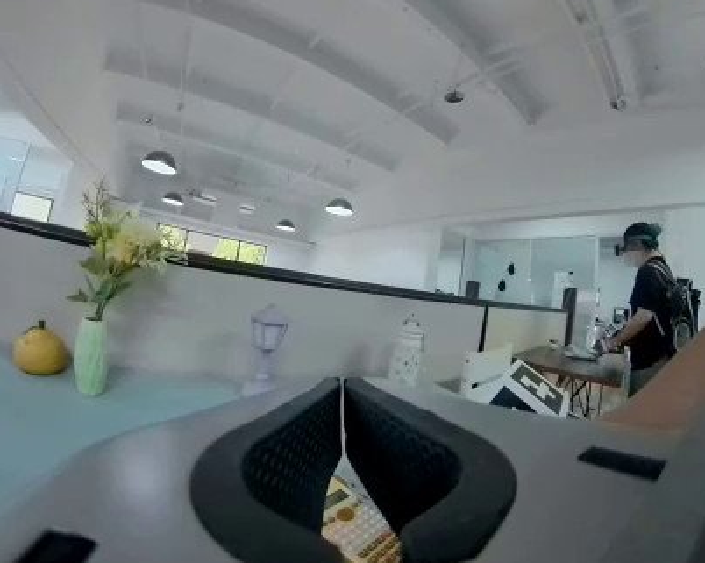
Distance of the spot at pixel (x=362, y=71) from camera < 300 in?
Yes.

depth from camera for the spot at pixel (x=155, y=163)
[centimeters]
The camera is 273.8 cm from the spot at pixel (x=155, y=163).

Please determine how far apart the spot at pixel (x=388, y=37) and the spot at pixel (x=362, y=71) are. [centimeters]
Just about 68.7 cm.

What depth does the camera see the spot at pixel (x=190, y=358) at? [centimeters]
About 51.1 cm from the camera.

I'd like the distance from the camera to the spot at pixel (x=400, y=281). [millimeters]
4943 mm.

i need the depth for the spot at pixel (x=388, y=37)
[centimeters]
Its depth is about 222.6 cm.

